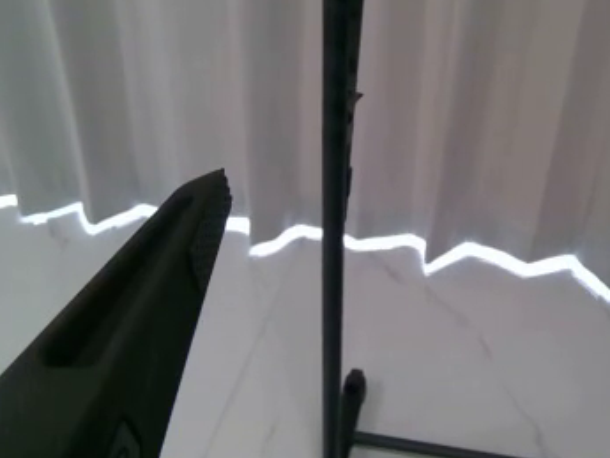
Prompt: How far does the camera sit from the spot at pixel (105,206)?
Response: roughly 147.6 cm

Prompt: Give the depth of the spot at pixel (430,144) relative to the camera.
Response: roughly 122.6 cm

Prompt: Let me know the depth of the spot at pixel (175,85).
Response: roughly 131.8 cm

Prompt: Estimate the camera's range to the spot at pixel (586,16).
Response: roughly 101.2 cm

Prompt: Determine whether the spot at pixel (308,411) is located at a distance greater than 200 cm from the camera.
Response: no

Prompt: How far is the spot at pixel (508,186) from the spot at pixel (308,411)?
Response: roughly 65.3 cm

